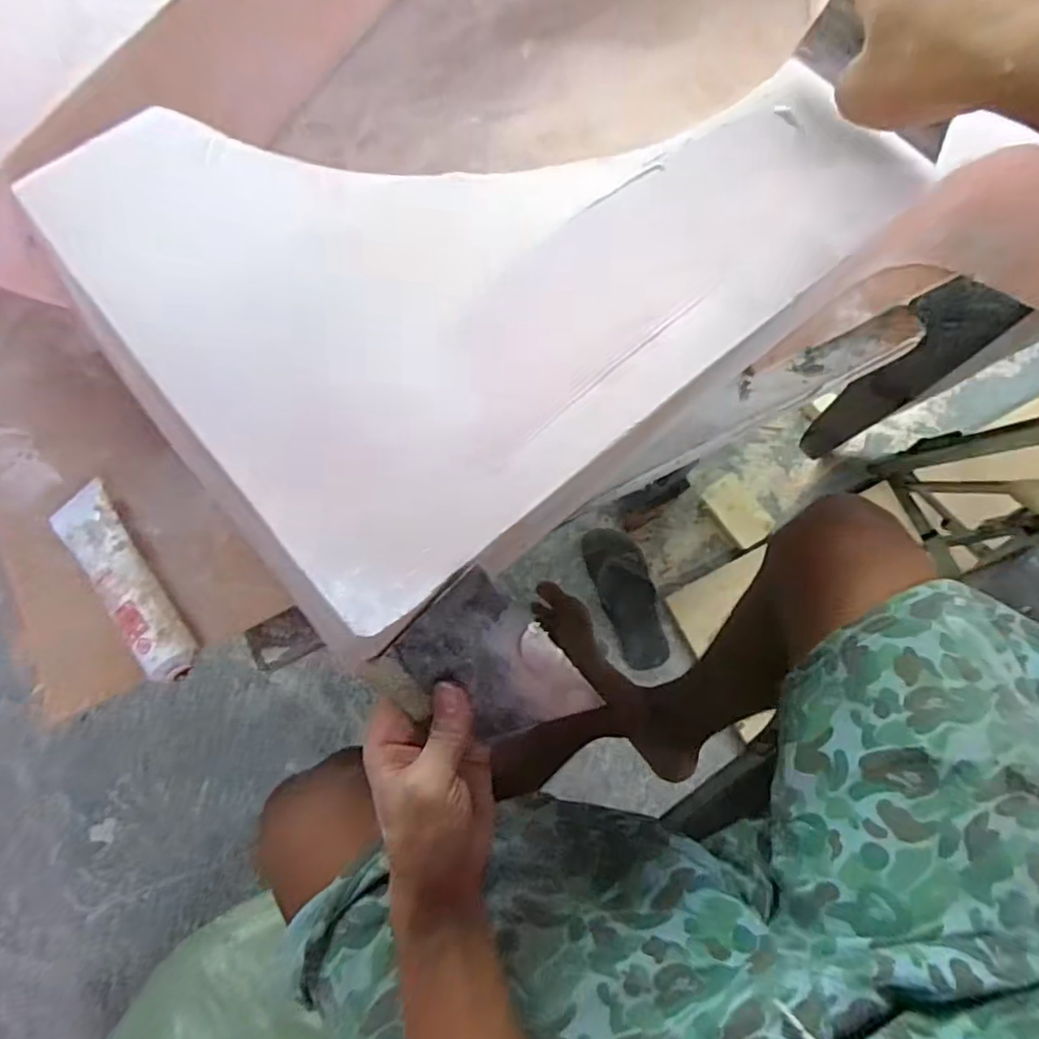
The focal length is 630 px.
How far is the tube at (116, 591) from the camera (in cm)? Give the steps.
Edges: (72, 496), (181, 677)
Physical size ≈ 15.1 cm
Apparent size = √((181 − 72)² + (677 − 496)²) = 211 px
Distance = focal length × physical size ÷ apparent size = 630 × 15.1 ÷ 211 = 45.1 cm
